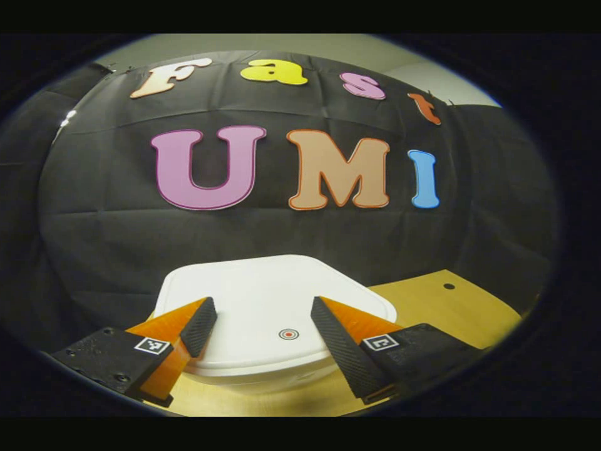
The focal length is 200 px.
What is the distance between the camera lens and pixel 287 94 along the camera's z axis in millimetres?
494

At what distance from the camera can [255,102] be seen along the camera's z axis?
47.5 cm

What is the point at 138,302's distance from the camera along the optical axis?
0.44 m

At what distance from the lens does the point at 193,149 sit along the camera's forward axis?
0.45 meters

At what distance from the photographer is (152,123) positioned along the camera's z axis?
1.289ft

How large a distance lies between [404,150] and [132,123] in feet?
3.07

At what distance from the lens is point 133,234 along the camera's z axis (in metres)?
0.43

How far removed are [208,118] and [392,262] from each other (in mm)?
844

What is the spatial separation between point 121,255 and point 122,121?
20.20 inches

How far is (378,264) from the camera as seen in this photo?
688 mm

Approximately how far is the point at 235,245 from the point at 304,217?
0.721 feet

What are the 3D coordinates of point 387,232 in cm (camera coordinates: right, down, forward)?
(31.6, 2.8, 66.5)

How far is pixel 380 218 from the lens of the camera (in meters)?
0.65

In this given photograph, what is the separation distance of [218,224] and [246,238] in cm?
9.2

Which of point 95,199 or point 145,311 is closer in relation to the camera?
point 95,199

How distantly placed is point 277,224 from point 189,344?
0.49 metres

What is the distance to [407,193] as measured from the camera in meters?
0.65

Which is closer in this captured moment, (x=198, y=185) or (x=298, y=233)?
(x=198, y=185)

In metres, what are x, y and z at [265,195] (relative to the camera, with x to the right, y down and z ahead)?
(-0.096, -0.094, 0.534)

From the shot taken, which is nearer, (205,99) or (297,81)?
(205,99)

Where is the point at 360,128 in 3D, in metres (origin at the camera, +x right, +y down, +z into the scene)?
(0.218, -0.361, 0.564)
